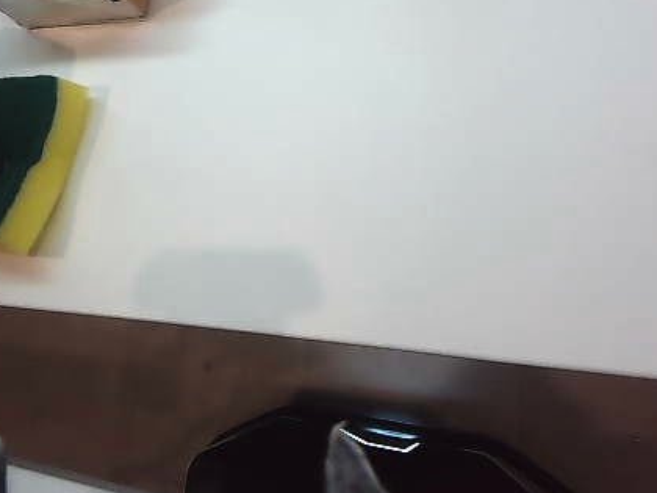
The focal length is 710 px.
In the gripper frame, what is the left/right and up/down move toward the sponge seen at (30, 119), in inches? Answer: 4.6 to the left, then 4.4 down
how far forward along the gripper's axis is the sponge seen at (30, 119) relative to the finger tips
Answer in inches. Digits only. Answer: 11.9
